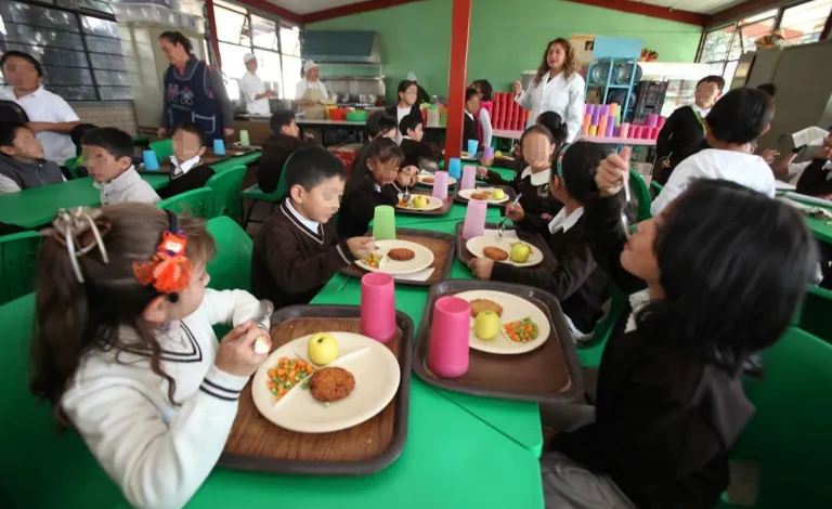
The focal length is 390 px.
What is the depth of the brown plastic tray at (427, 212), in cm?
202.0
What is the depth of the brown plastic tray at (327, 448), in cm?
66.8
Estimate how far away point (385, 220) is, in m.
1.554
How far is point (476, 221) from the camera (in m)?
1.640
